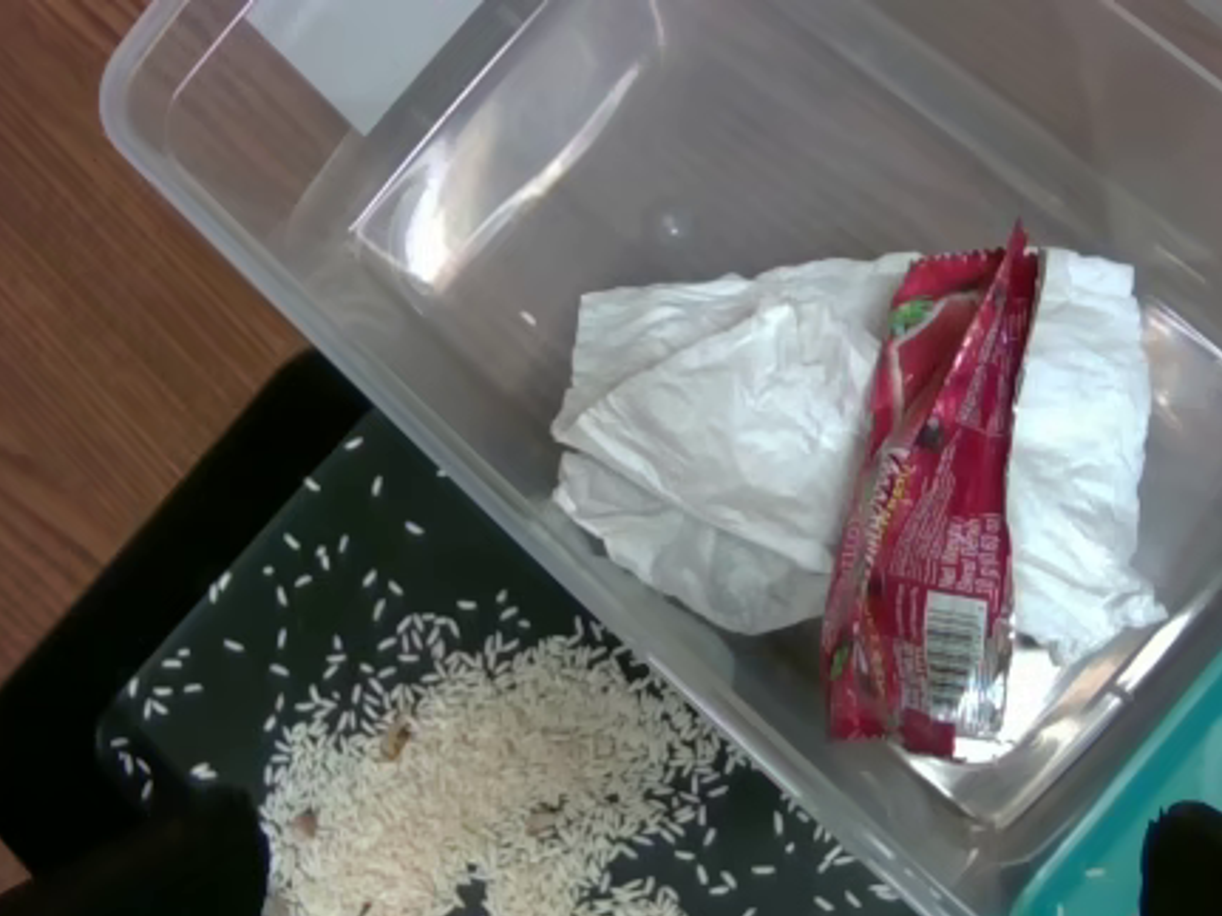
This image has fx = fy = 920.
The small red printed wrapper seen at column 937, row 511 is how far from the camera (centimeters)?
23.9

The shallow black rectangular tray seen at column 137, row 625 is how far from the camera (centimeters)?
30.2

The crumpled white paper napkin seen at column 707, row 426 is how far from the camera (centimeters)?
23.8

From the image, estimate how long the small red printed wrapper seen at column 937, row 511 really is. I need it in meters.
0.130

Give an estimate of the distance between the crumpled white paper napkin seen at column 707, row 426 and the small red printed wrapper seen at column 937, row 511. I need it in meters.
0.063

